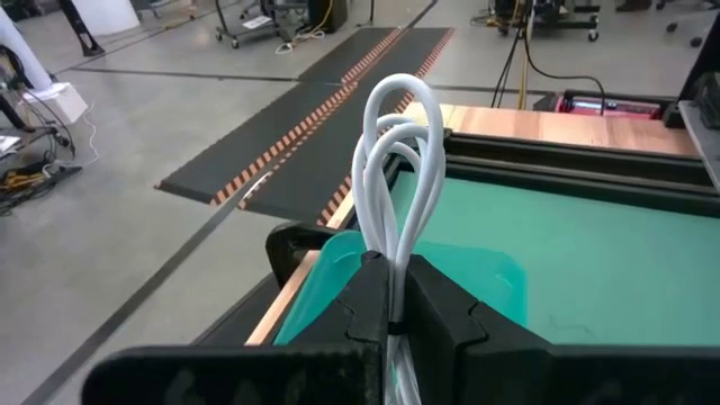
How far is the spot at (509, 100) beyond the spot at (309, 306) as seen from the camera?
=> 2.15 meters.
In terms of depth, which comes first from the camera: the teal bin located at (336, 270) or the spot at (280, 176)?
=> The teal bin located at (336, 270).
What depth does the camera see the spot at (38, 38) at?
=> 4.69 meters.
